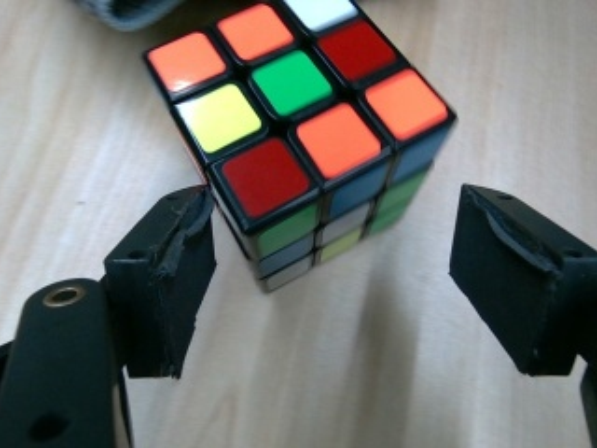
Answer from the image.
range to the color cube at (x=303, y=131): 8.9 cm
viewer distance to the spot at (x=461, y=92): 16.3 cm
shallower of the spot at (x=558, y=70) and the spot at (x=553, y=249): the spot at (x=553, y=249)
